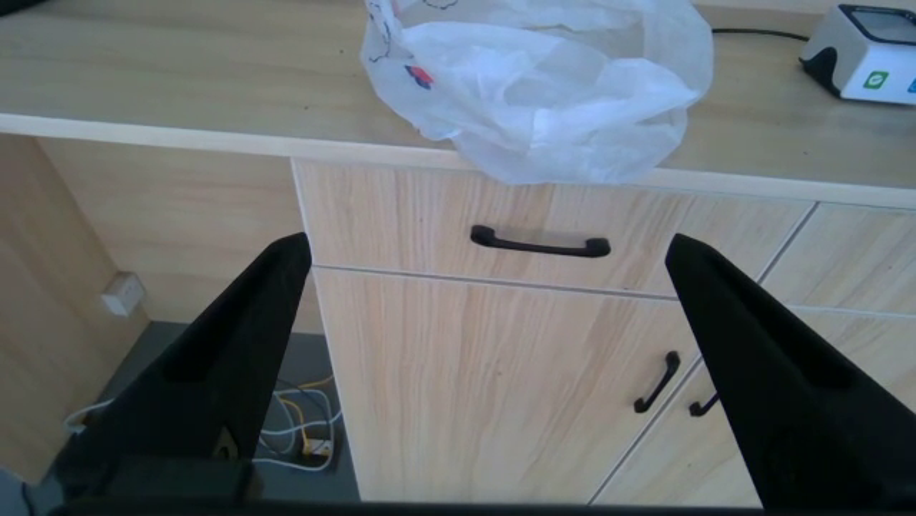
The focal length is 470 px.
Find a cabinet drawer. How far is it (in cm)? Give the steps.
Location: (392, 217)
Opposite edges: (306, 211), (775, 252)
Size in the image = sqrt((775 - 306)^2 + (252 - 211)^2) = 471 px
Actual size ≈ 43.3 cm
Depth = focal length * actual size / size in the image = 470 * 43.3 / 471 = 43.2 cm
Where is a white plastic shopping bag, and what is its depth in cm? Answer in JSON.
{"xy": [558, 83], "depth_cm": 30.2}
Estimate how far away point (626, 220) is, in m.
0.411
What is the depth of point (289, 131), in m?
0.387
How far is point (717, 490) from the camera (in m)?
0.803
